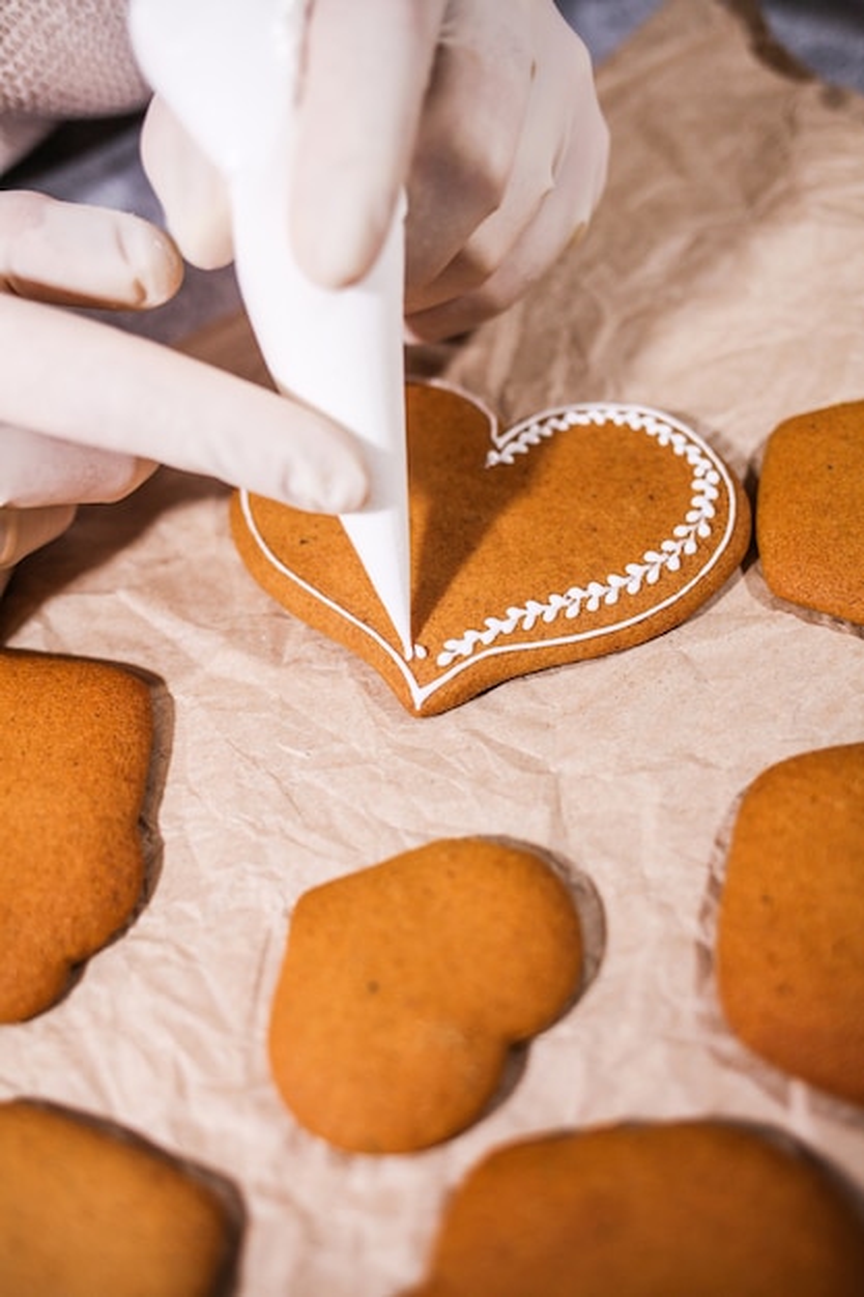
Q1. wondering how long the golden brown cookie seen at (519,545) is
A1. 9.2 cm

